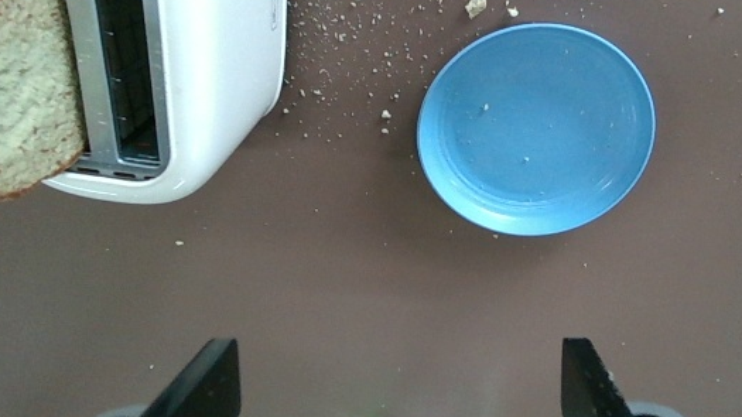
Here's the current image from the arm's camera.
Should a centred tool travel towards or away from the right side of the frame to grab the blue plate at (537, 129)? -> Towards
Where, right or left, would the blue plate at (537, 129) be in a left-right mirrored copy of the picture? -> Left
